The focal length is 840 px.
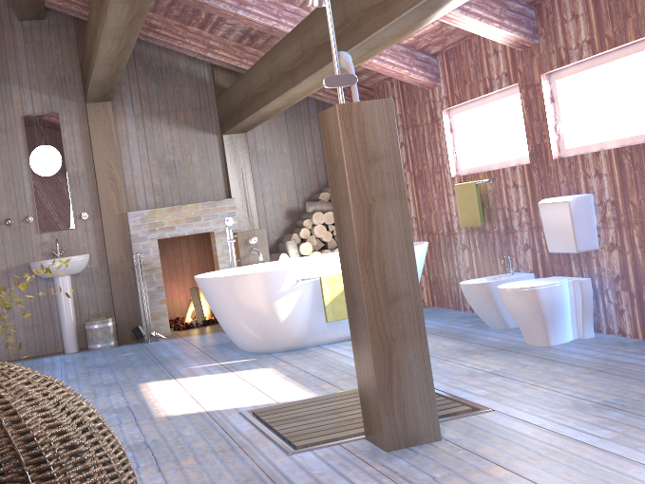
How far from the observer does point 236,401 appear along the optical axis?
4.96m

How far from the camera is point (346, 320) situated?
21.5 feet

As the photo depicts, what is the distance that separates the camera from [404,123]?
8064 mm

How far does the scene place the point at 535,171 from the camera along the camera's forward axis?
604 centimetres

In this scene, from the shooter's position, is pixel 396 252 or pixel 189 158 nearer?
pixel 396 252

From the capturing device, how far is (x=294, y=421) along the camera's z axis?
4274 millimetres

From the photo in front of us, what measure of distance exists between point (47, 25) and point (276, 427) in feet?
19.1

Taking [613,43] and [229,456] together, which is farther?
[613,43]

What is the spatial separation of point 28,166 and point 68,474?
6.83 m

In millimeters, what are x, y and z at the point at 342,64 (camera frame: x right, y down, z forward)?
(92, -828, 3898)

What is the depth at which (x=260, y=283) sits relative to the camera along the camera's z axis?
628 cm

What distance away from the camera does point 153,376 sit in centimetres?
622

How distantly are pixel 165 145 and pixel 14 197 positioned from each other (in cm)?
162

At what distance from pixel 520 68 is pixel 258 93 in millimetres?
2276

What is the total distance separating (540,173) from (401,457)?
3086 millimetres

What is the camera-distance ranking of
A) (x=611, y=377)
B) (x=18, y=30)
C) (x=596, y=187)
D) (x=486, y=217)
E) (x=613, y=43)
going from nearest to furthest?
(x=611, y=377) < (x=613, y=43) < (x=596, y=187) < (x=486, y=217) < (x=18, y=30)

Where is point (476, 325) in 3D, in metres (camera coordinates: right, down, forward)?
(1.17, 0.64, 6.57)

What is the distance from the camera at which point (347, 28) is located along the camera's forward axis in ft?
16.6

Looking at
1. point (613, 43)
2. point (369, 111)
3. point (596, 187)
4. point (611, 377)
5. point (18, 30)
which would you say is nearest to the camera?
point (369, 111)

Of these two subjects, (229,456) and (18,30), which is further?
(18,30)

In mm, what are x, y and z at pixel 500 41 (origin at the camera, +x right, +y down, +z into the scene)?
(1229, -1394, 5877)

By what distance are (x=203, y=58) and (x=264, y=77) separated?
1.58 m

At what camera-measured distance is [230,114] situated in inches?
328
